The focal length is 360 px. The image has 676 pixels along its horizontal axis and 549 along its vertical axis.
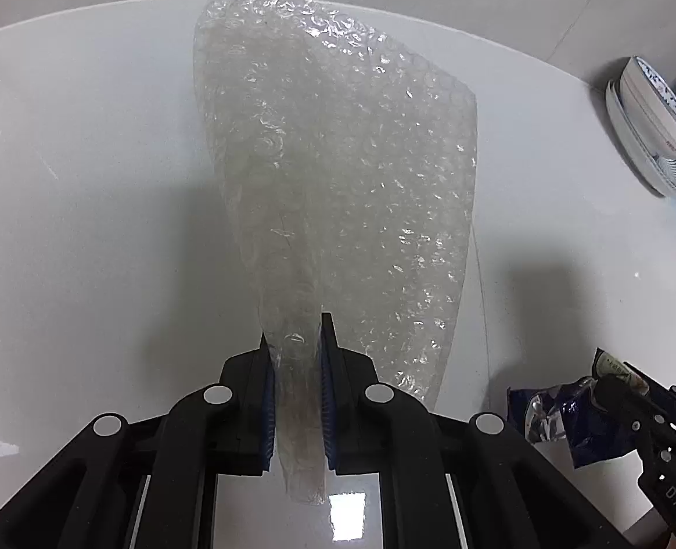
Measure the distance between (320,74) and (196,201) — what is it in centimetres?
10.4

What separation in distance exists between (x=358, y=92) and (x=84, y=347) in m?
0.194

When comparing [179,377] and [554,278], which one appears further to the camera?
[554,278]

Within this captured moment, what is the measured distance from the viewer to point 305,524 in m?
0.154

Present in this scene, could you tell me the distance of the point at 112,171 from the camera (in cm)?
18.8

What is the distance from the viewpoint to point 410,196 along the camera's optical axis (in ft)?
0.500

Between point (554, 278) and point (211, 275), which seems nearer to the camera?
point (211, 275)

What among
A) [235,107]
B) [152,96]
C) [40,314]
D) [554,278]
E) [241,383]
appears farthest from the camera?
[554,278]

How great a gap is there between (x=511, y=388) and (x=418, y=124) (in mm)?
166

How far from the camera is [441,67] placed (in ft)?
0.932

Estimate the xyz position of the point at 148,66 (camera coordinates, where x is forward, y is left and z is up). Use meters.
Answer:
(0.220, 0.148, 0.165)

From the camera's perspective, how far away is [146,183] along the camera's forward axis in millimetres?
191

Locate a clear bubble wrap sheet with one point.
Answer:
(346, 176)

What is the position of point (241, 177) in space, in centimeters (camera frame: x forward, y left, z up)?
(12.7, 3.6, 3.6)

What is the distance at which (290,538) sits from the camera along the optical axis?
0.150 meters

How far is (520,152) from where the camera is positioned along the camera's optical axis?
26.9 centimetres

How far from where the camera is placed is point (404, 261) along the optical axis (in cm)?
14.7

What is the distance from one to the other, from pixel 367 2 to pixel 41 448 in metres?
0.456
